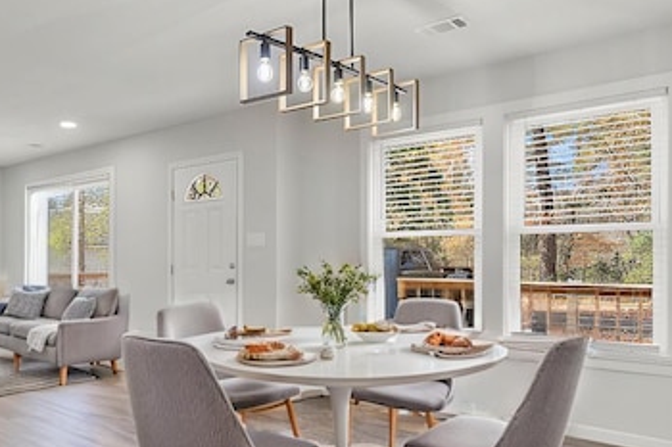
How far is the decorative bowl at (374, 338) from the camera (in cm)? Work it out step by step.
Opposite edges: (351, 337), (397, 336)
True size ≈ 19.7 cm
Size in pixels = sqrt((397 - 351)^2 + (337 - 336)^2) = 46 px
Focal length ≈ 600 px
Distance = focal length * true size / size in pixels = 600 * 19.7 / 46 = 257.0 cm
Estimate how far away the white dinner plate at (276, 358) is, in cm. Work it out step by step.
Opposite edges: (236, 357), (318, 357)
True size ≈ 28.3 cm
Size in pixels = 318 - 236 = 82 px
Distance = focal length * true size / size in pixels = 600 * 28.3 / 82 = 207.1 cm
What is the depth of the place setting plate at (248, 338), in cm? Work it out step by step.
Opposite edges: (213, 342), (290, 337)
True size ≈ 34.1 cm
Size in pixels = sqrt((290 - 213)^2 + (342 - 337)^2) = 77 px
Distance = focal length * true size / size in pixels = 600 * 34.1 / 77 = 265.7 cm
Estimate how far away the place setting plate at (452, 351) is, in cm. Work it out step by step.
Opposite edges: (410, 351), (490, 350)
True size ≈ 28.9 cm
Size in pixels = sqrt((490 - 410)^2 + (351 - 350)^2) = 80 px
Distance = focal length * true size / size in pixels = 600 * 28.9 / 80 = 216.8 cm
